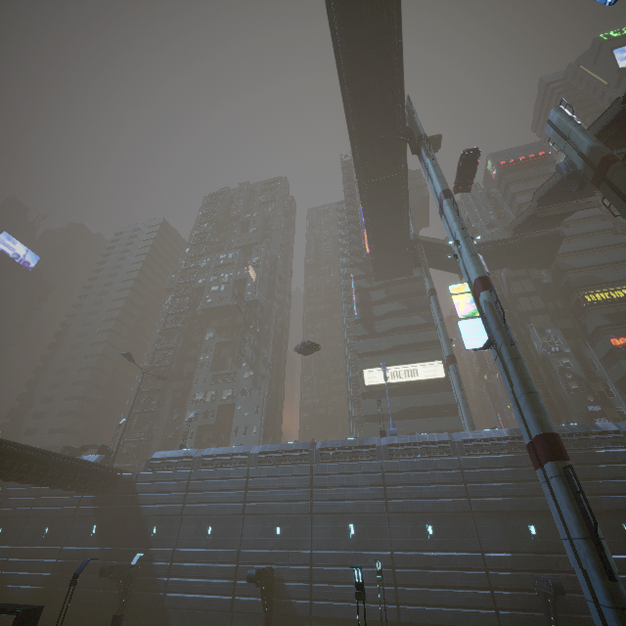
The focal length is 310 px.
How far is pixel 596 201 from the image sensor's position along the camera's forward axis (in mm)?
32688

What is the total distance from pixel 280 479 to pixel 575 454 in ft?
74.7

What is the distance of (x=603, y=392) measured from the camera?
35375 millimetres

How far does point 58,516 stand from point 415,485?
34.4m

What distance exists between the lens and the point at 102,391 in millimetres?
64688

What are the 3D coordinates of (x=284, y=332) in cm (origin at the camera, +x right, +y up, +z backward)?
(-575, -380, -6241)

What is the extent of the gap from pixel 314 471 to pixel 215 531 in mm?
9653

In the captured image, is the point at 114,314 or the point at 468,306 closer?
the point at 468,306

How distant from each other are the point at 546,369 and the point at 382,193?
29.1 m

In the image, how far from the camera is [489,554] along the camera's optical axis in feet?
68.8

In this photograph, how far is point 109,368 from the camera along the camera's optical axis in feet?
215

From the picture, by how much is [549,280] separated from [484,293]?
36.4 metres

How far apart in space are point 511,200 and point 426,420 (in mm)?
41458

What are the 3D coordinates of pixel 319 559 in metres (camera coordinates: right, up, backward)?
(0.47, -18.33, -23.23)

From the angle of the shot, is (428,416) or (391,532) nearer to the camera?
(391,532)

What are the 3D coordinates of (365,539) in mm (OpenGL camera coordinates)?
(3908, -16910, -23375)

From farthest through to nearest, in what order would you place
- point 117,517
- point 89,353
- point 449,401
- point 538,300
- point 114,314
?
point 114,314 → point 89,353 → point 538,300 → point 449,401 → point 117,517

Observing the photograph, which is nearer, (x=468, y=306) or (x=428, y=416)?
(x=468, y=306)

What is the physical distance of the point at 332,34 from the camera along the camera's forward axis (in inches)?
1070

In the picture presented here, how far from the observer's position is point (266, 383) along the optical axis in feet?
166

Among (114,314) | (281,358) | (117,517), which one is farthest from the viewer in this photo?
(114,314)

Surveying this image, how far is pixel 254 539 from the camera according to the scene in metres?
25.3

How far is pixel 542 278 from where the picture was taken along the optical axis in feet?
149
